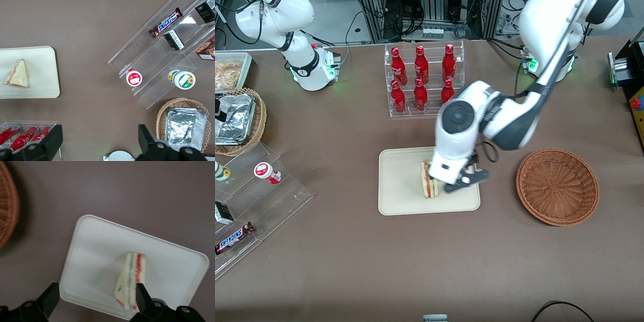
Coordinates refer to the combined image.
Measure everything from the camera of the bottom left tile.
the tray at (x=90, y=261) depth estimate = 0.38 m
measured depth of pixel (x=119, y=231) = 0.36 m
pixel (x=206, y=208) camera depth = 0.34 m
depth to pixel (x=98, y=208) = 0.35 m
extra camera distance pixel (x=170, y=252) compared to pixel (x=133, y=283) = 0.06 m
